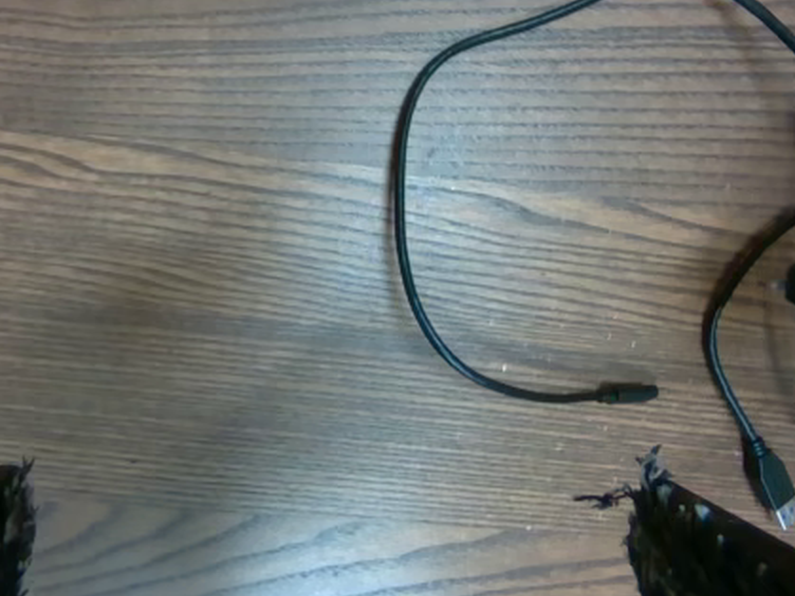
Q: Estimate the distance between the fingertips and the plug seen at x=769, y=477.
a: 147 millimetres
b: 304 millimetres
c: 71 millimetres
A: b
